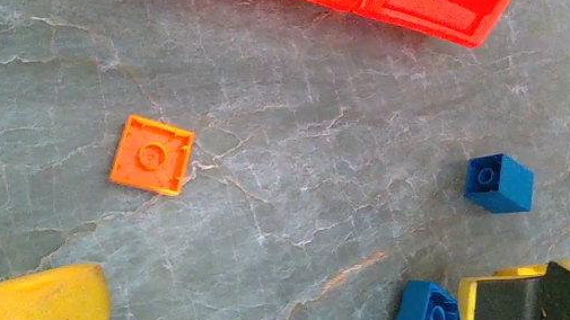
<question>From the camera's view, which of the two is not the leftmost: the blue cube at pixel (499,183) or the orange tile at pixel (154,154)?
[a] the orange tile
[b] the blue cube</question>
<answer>b</answer>
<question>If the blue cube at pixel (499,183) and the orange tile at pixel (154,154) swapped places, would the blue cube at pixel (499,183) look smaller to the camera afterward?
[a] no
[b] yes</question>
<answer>a</answer>
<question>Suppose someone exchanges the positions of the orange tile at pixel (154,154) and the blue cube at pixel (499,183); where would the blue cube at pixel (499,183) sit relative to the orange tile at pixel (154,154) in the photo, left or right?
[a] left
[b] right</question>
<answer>a</answer>
